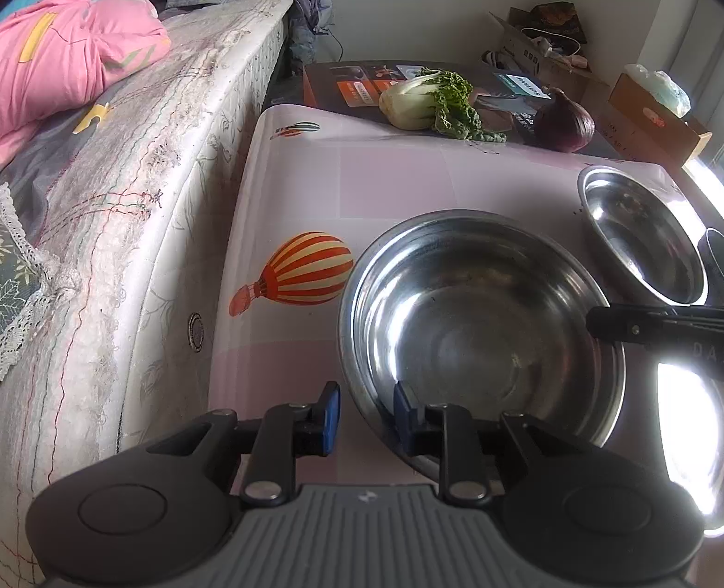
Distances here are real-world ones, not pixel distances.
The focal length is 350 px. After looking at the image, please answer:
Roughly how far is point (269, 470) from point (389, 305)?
0.403 feet

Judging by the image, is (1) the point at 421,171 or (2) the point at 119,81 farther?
(2) the point at 119,81

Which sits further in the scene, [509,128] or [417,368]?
[509,128]

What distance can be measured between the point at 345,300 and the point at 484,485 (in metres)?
0.111

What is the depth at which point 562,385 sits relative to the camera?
15.9 centimetres

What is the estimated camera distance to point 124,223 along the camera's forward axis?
0.653 feet

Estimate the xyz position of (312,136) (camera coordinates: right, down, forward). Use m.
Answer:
(-0.052, -0.165, 0.334)

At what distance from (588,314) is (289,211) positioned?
0.225m

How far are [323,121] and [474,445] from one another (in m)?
0.383

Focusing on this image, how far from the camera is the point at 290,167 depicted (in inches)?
11.95

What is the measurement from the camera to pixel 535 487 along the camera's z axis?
5.4cm

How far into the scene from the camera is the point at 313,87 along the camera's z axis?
0.492m

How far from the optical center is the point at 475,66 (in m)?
0.608

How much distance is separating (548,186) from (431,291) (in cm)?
22.1

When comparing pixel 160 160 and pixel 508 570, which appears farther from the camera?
pixel 160 160

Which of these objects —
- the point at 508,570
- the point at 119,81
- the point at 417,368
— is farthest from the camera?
the point at 119,81

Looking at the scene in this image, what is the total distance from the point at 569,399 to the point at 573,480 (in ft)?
0.390

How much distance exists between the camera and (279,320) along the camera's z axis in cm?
21.6

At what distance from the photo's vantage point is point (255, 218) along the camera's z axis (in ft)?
0.904

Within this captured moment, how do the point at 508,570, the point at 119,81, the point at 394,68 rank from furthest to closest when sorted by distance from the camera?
the point at 394,68 > the point at 119,81 > the point at 508,570

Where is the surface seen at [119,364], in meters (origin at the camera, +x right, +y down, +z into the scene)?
(-0.151, 0.042, 0.174)

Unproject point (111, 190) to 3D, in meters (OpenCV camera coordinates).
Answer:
(-0.190, -0.082, 0.205)

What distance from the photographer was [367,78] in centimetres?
51.6
